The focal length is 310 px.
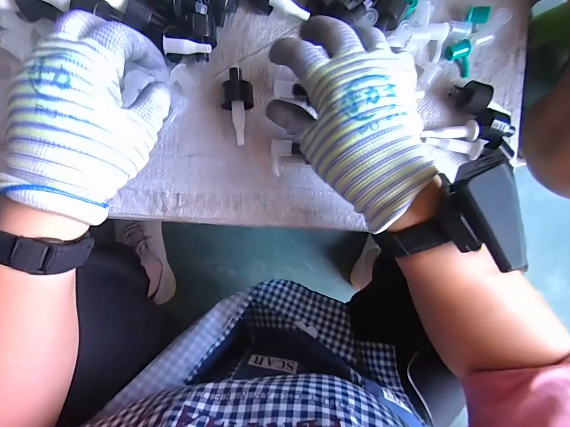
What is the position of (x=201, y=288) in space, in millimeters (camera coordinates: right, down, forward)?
(-188, 171, 713)

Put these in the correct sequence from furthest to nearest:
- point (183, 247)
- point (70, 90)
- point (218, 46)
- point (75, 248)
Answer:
point (183, 247), point (218, 46), point (75, 248), point (70, 90)

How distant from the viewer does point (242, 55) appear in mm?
316

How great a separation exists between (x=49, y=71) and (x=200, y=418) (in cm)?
23.4

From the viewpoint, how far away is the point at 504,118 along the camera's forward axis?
32.0cm

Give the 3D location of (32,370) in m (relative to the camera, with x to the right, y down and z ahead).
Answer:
(-0.179, 0.111, 0.222)

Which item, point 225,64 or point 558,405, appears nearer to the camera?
point 558,405

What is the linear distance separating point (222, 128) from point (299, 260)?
48.1 centimetres

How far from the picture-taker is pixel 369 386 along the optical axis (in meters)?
0.34

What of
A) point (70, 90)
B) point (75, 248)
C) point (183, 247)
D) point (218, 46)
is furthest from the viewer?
point (183, 247)

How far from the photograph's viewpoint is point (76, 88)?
0.633 feet

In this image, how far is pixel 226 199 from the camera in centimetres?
32.2

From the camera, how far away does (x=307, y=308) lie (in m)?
0.41

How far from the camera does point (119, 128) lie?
216 mm

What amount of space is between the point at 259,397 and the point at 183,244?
534mm

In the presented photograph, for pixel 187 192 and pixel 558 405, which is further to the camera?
pixel 187 192

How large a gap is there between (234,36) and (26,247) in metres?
0.26

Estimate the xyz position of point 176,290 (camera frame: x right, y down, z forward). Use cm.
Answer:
(-24.2, 17.3, 70.1)

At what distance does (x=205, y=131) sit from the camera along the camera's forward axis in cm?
31.7

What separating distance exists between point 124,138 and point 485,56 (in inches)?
14.56

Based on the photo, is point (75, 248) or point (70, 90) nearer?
point (70, 90)

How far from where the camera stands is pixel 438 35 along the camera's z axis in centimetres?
32.4

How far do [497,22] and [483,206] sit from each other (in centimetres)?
26.2
